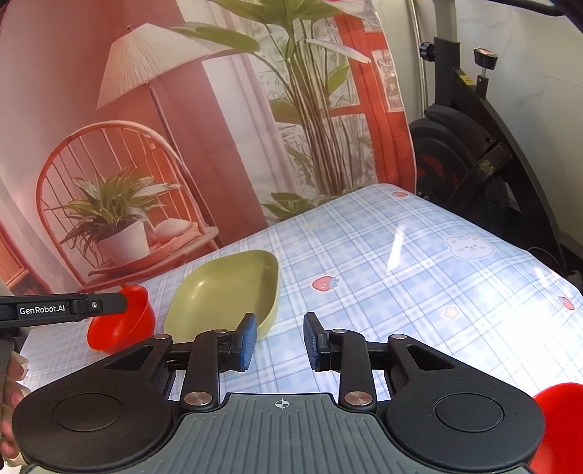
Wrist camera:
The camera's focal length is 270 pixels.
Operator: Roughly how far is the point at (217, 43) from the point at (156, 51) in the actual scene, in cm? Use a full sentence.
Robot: The estimated distance from the point at (156, 51) to the point at (217, 43) is 11.6cm.
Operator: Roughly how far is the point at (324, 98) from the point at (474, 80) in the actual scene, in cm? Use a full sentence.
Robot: The estimated distance from the point at (474, 80) to the point at (324, 98) is 36.0cm.
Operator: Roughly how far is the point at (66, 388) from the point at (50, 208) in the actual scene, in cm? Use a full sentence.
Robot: The estimated distance from the point at (50, 208) to the point at (66, 388) is 65.5cm.
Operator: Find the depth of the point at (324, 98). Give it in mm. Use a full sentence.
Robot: The point at (324, 98) sits 480mm from the camera.
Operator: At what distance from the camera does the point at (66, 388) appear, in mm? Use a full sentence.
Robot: The distance between the lens and the point at (66, 388) is 48mm.
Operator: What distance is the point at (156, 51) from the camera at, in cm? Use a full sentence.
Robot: Measured from the camera, the point at (156, 51) is 36.1cm away.
